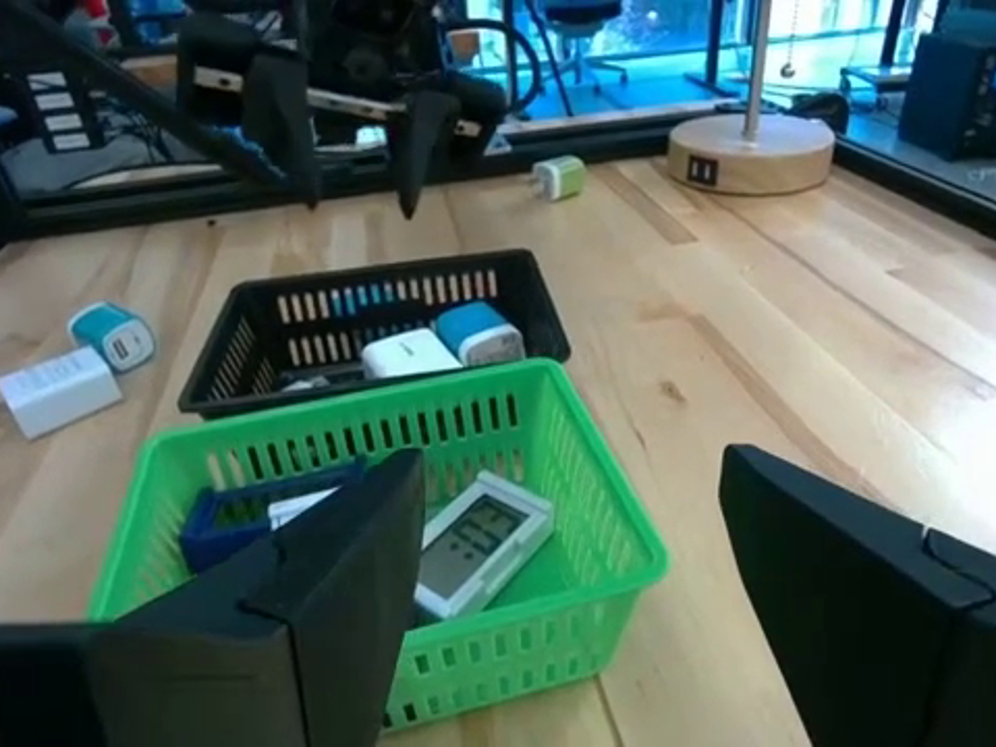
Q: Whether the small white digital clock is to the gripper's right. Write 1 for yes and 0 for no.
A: 0
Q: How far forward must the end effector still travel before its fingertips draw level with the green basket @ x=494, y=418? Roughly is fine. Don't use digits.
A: one hundred forty-nine millimetres
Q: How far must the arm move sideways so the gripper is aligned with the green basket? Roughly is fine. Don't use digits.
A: left: twenty-three millimetres
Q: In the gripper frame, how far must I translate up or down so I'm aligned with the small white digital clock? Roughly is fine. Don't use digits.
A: down: eighty-seven millimetres
